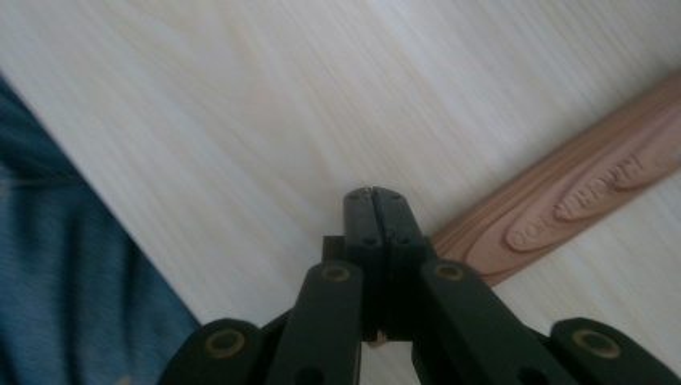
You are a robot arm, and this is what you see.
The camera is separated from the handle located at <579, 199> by 11.7 centimeters.
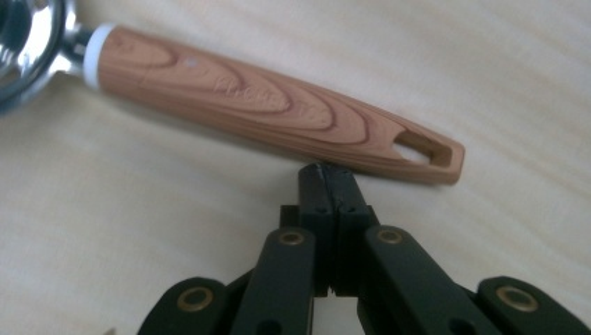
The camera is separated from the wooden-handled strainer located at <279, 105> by 11.2 centimeters.
